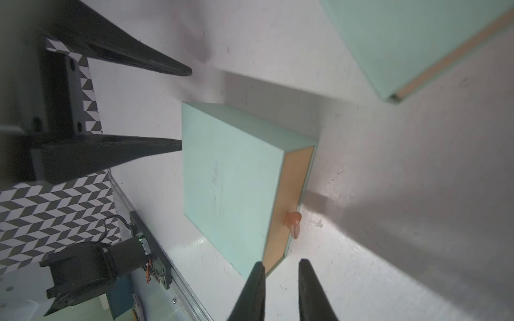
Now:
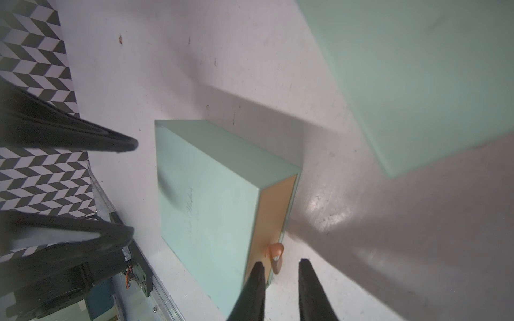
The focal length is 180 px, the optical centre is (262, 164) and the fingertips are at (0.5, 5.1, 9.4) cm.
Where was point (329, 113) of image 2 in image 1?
[334, 78]
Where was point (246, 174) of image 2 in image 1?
[270, 139]
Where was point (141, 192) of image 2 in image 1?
[160, 188]
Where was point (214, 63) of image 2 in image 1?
[227, 51]
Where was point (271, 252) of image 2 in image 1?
[290, 219]
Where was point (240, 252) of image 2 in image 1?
[264, 214]
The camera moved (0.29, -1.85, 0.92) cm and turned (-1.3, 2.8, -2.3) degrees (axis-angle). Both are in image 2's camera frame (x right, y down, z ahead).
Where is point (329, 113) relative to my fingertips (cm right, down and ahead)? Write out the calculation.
Match in image 1: (334, 78)
Lens distortion: small, but non-square pixels can throw off triangulation
Depth ≈ 7.9 cm
Right of the camera = (x - centre x) * depth / focal length = (329 - 262) * 7.9 / 180 = 2.9 cm
Down from the camera = (y - centre y) * depth / focal length = (113 - 164) * 7.9 / 180 = -2.2 cm
Offset = (right, down, depth) - fingertips = (2.9, -2.2, 7.9) - (0.5, 5.1, 9.4) = (2.4, -7.3, -1.5) cm
Between the fingers? no
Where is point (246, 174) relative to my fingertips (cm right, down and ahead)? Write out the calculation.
Match in image 1: (270, 139)
Lens distortion: small
Without the rotation = (270, 139) rotated by (1.3, -2.8, 2.3) degrees = (262, 135)
Disparity in y = 135 - 174 = -39 px
Pixels from centre = 135 - 164 = -29 px
Depth = (focal length * move down - pixels from centre * move ahead) / disparity = (180 * (-1.85) - (-29) * 0.92) / (-39) = (-333 - (-26.68)) / (-39) = -306.32 / (-39) = 7.9 cm
Right of the camera = (x - centre x) * depth / focal length = (246 - 262) * 7.9 / 180 = -0.7 cm
Down from the camera = (y - centre y) * depth / focal length = (174 - 164) * 7.9 / 180 = 0.4 cm
Offset = (right, down, depth) - fingertips = (-0.7, 0.4, 7.9) - (0.5, 5.1, 9.4) = (-1.2, -4.7, -1.5) cm
Between the fingers? no
